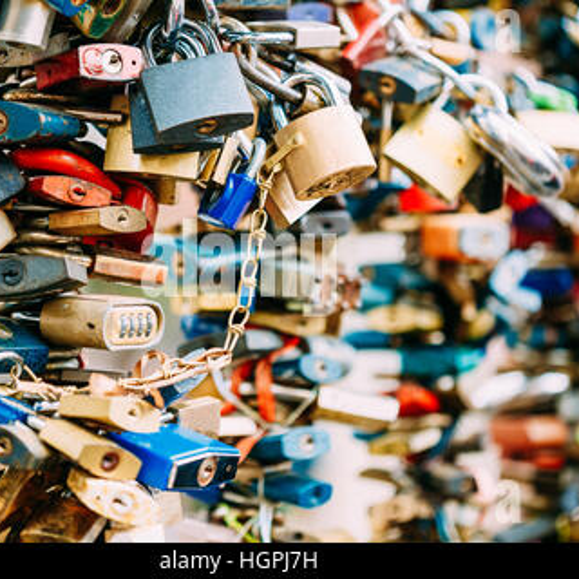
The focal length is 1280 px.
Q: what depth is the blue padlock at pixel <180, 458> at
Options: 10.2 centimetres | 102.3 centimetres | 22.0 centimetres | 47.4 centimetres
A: 47.4 centimetres
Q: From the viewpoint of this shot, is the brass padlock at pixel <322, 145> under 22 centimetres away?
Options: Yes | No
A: No
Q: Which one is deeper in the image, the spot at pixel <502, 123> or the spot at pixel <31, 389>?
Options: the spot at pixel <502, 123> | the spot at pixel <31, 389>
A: the spot at pixel <502, 123>
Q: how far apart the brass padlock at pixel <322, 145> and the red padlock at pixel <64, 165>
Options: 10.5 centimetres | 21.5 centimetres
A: 10.5 centimetres
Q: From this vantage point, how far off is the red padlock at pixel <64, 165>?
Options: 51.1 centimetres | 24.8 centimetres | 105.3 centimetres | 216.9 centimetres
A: 51.1 centimetres
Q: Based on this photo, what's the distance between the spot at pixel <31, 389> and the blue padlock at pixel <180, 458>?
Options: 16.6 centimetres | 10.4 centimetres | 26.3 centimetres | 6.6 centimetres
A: 6.6 centimetres
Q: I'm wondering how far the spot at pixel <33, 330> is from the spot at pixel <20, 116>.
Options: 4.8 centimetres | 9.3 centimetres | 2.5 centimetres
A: 9.3 centimetres
